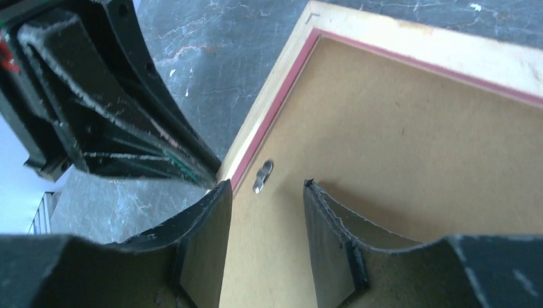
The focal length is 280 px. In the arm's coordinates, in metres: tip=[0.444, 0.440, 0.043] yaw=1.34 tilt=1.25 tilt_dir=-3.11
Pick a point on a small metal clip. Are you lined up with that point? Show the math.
Small metal clip: at (262, 174)
Going straight down, the gripper lands at: (287, 190)
Error right in the image ≈ -0.018 m
Error up in the image ≈ 0.011 m
Image right, in the arm's axes = (cos(yaw), sin(yaw)) = (cos(1.34), sin(1.34)) = (0.229, 0.973)
Image up, in the arm's axes = (-sin(yaw), cos(yaw)) = (-0.973, 0.229)
Move = error right × image right + error up × image up = -0.018 × (0.229, 0.973) + 0.011 × (-0.973, 0.229) = (-0.015, -0.015) m
Goal = tip + move = (0.444, 0.440) + (-0.015, -0.015) = (0.429, 0.425) m
Distance to move = √((-0.015)² + (-0.015)²) = 0.021 m
Lined up (within 0.02 m)? 0.021 ≥ 0.02, so no
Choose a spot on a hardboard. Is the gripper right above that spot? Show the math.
Hardboard: at (419, 147)
Going straight down, the gripper lands at: (287, 190)
Error right in the image ≈ 0.073 m
Error up in the image ≈ 0.012 m
Image right, in the arm's axes = (cos(yaw), sin(yaw)) = (cos(1.34), sin(1.34)) = (0.229, 0.973)
Image up, in the arm's axes = (-sin(yaw), cos(yaw)) = (-0.973, 0.229)
Move = error right × image right + error up × image up = 0.073 × (0.229, 0.973) + 0.012 × (-0.973, 0.229) = (0.005, 0.074) m
Goal = tip + move = (0.444, 0.440) + (0.005, 0.074) = (0.449, 0.514) m
Distance to move = √(0.005² + 0.074²) = 0.074 m
Lined up (within 0.02 m)? 0.074 ≥ 0.02, so no
